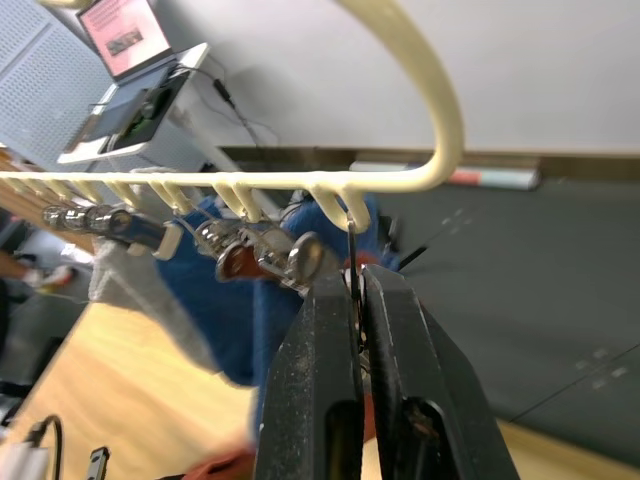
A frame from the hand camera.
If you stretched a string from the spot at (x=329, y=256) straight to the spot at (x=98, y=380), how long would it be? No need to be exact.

56 centimeters

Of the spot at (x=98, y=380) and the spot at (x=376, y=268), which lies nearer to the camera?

The spot at (x=376, y=268)

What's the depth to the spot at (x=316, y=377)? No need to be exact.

6 centimeters

